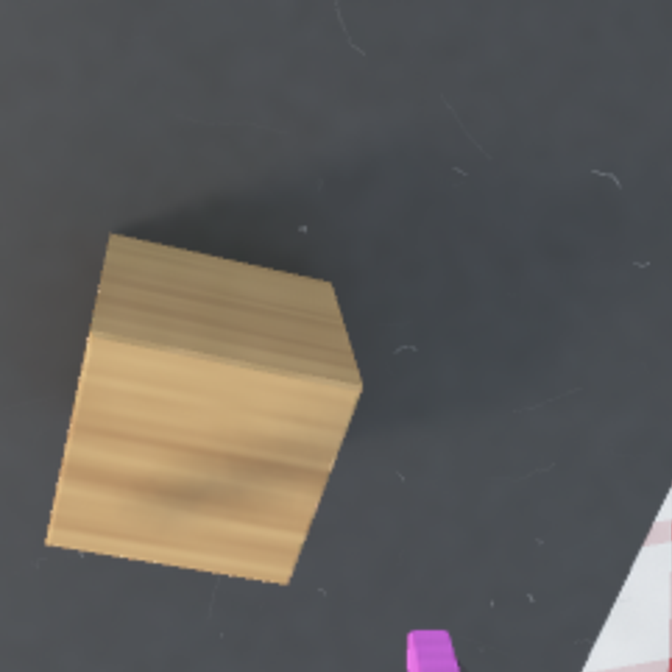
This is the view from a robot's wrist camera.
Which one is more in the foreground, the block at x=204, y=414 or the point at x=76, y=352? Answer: block at x=204, y=414
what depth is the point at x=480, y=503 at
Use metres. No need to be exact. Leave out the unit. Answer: 0.22
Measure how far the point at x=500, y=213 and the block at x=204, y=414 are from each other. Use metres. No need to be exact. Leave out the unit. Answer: 0.08
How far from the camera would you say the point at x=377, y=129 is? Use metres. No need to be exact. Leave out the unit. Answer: 0.18
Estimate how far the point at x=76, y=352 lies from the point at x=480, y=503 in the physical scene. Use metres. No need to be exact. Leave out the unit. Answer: 0.10
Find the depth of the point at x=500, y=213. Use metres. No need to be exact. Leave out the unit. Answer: 0.19
